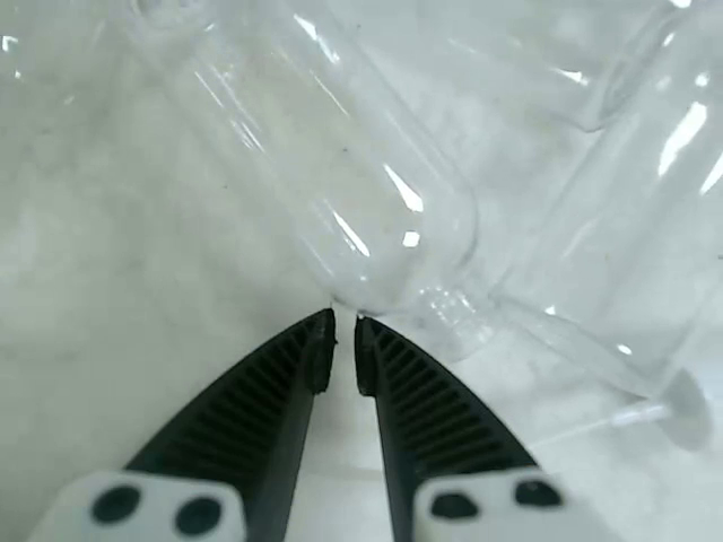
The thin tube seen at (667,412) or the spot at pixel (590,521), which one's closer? The spot at pixel (590,521).
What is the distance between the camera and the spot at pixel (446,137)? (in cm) I'd estimate 14.7cm.
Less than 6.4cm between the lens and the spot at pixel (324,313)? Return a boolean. false
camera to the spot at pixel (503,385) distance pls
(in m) Its depth is about 0.141m.
